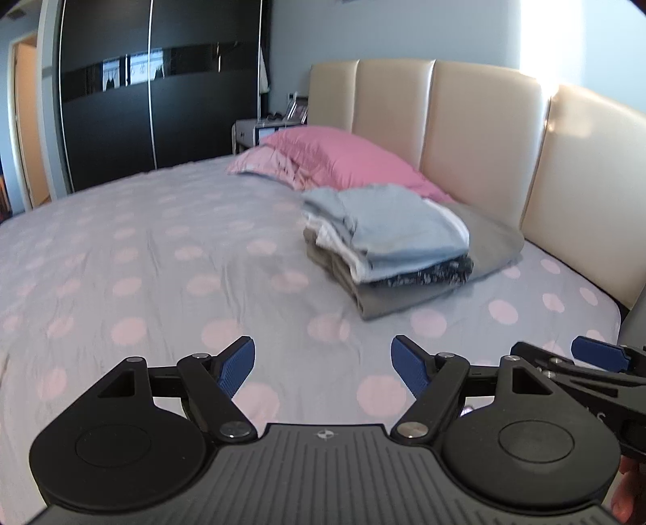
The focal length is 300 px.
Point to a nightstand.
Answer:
[259,131]

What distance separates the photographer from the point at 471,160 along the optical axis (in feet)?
3.045

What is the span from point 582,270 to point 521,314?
404 mm

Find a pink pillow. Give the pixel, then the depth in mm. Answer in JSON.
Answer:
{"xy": [335, 158], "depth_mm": 927}

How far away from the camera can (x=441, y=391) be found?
0.075 m

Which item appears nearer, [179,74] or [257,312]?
[257,312]

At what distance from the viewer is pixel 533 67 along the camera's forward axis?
25.68 inches

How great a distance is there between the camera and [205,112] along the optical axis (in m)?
2.084

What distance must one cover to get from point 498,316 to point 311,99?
1665mm

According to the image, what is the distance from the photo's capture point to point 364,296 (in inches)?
19.86

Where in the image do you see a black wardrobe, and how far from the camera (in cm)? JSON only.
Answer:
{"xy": [154, 93], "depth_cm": 177.2}

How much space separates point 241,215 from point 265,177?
38.6cm

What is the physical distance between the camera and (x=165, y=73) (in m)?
1.745

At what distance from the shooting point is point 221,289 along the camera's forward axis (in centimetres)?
57.4

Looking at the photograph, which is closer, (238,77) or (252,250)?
(252,250)

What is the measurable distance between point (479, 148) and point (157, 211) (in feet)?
3.674

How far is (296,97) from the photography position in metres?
1.925

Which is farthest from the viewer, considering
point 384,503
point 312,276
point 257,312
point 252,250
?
point 252,250

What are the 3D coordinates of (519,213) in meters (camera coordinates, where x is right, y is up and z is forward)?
(0.640, 0.188, 0.829)

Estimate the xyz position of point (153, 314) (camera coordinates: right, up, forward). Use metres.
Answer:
(-0.321, -0.082, 0.497)
